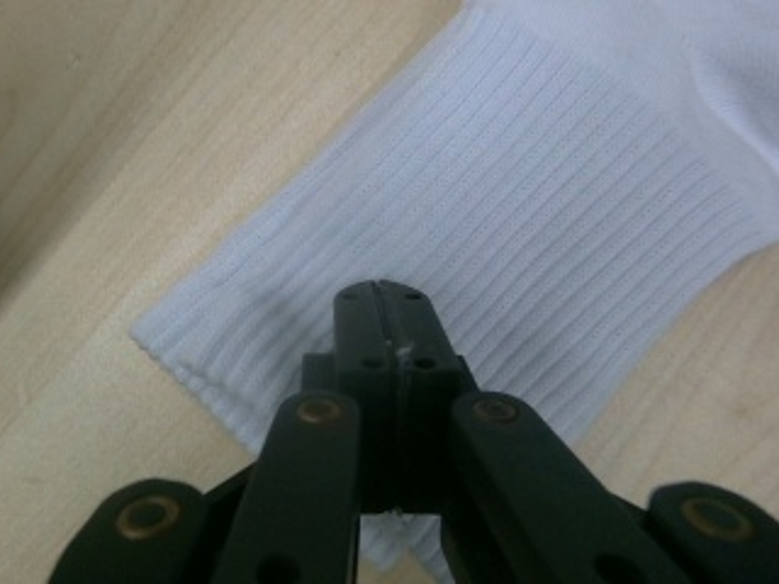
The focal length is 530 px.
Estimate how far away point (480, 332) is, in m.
0.106
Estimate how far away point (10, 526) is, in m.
0.114
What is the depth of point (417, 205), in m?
0.107
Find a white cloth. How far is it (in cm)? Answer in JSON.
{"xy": [597, 144], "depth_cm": 11.0}
